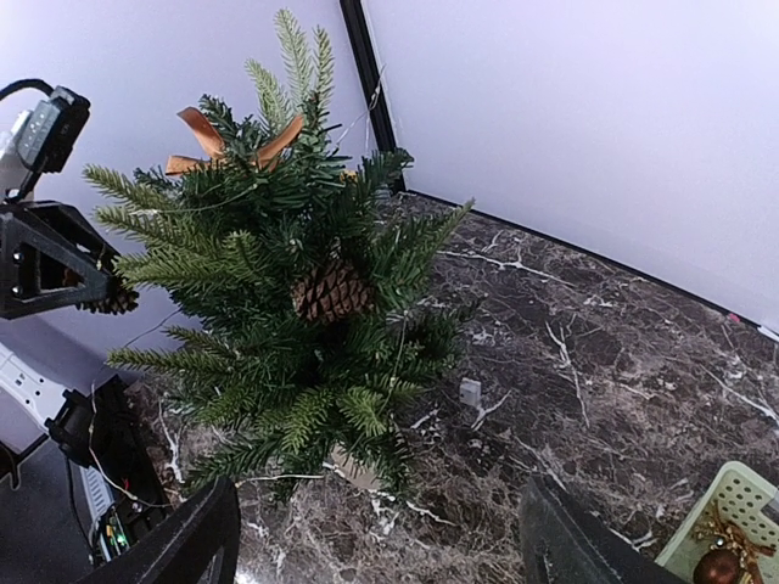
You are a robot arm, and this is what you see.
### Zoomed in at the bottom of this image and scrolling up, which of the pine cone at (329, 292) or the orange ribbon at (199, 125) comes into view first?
the pine cone

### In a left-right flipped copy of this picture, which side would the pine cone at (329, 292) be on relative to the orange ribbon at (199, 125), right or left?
left

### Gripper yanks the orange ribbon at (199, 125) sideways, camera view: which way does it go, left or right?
right

